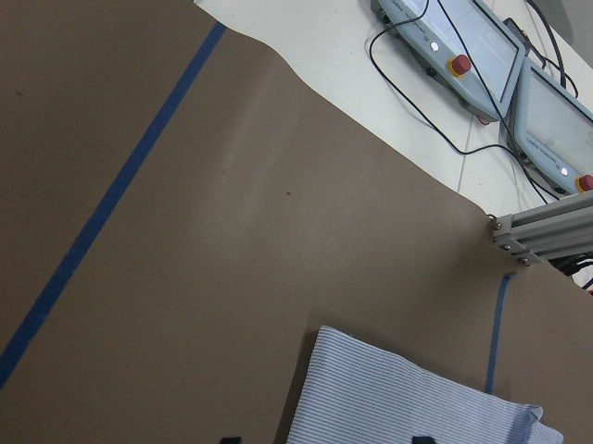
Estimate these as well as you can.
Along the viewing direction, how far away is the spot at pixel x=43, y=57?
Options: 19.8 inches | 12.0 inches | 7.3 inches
12.0 inches
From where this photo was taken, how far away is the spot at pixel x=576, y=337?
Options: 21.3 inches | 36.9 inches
21.3 inches
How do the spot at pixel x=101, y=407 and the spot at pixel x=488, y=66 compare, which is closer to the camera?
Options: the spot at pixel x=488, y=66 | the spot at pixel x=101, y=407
the spot at pixel x=101, y=407
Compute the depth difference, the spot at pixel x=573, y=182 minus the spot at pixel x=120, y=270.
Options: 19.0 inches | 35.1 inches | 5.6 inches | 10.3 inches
19.0 inches
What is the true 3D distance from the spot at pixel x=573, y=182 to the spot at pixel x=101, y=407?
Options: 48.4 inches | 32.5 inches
32.5 inches
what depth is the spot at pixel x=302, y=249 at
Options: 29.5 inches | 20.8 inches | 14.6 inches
14.6 inches
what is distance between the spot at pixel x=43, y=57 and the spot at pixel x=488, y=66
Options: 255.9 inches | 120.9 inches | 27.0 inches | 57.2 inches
27.0 inches
